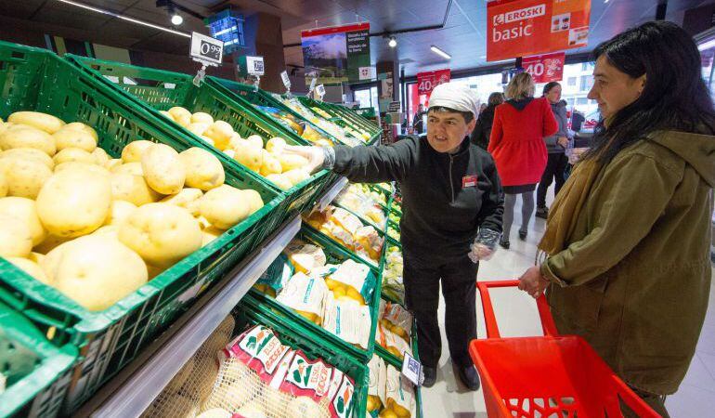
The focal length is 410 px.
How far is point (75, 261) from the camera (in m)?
0.337
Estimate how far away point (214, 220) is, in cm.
48.0
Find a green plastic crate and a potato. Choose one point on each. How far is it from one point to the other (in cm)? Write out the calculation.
Green plastic crate: at (208, 102), depth: about 83.7 cm
Potato: at (98, 271), depth: about 34.0 cm
Gap in the image plane: about 28.3 cm
Depth gap = 83.7 - 34.0 = 49.7 cm
Total distance = sqrt(gap in the image plane^2 + depth gap^2) = sqrt(28.3^2 + 49.7^2) = 57.2 cm
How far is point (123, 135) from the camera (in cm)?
59.8
